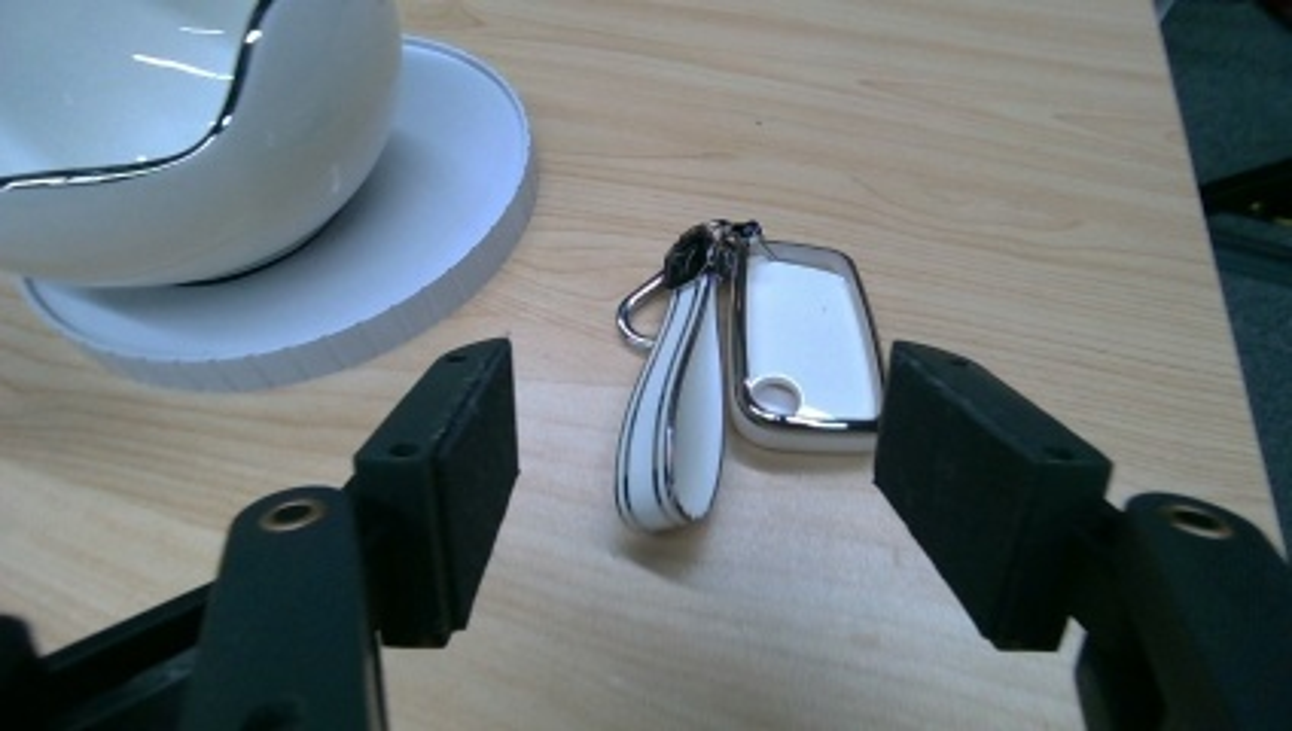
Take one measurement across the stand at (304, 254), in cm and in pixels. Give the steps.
True size: about 14.9 cm
Endpoints: (121, 371), (524, 115)
Size in pixels = sqrt((524 - 121)^2 + (371 - 115)^2) = 477 px
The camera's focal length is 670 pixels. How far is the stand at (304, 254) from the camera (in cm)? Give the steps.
Distance from the camera = focal length * true size / size in pixels = 670 * 14.9 / 477 = 20.9 cm
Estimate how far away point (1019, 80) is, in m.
0.271
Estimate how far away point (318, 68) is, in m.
0.153
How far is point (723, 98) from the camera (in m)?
0.267
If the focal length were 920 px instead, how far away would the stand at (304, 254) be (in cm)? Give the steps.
Distance from the camera = focal length * true size / size in pixels = 920 * 14.9 / 477 = 28.7 cm
